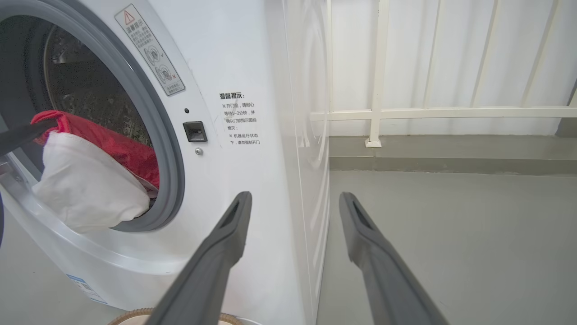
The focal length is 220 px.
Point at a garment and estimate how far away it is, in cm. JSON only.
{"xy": [91, 191], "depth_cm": 27.9}
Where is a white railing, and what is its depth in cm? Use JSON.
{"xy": [375, 114], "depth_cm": 105.5}
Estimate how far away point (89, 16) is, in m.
0.197
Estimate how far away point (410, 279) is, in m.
0.063
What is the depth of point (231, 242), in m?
0.081
